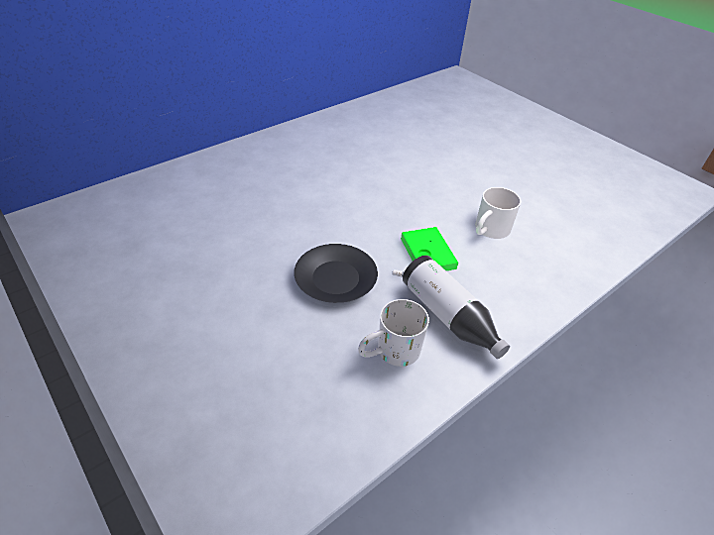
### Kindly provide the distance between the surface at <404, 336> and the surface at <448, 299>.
4.9 inches

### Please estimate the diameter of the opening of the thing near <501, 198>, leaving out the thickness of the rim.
2.8 inches

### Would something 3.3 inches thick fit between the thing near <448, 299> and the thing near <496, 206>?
yes

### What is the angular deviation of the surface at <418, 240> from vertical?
90°

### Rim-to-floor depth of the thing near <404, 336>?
3.0 inches

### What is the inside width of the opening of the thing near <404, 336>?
2.8 inches

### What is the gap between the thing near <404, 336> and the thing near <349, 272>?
3.0 inches

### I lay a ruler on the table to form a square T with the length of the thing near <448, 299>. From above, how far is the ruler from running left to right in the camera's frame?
37°

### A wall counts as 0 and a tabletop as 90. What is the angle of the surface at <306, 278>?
64°

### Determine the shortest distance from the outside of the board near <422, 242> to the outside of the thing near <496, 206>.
2.6 inches

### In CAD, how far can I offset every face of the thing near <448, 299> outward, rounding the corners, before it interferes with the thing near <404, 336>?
1.8 inches

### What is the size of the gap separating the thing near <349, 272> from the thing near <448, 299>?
1.8 inches

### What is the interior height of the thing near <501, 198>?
2.9 inches

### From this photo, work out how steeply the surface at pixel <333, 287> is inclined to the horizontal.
0°

